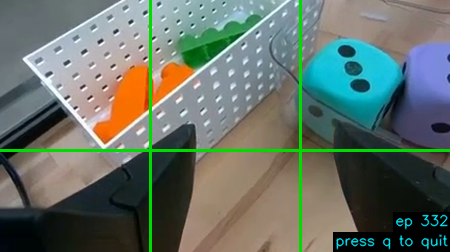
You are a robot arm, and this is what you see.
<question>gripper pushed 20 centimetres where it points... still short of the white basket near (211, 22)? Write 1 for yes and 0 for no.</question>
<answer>1</answer>
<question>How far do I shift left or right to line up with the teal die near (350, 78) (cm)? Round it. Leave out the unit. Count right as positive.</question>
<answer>+10</answer>
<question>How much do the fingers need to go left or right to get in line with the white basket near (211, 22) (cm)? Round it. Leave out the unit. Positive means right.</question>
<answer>-5</answer>
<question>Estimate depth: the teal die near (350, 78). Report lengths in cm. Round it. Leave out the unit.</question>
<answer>32</answer>
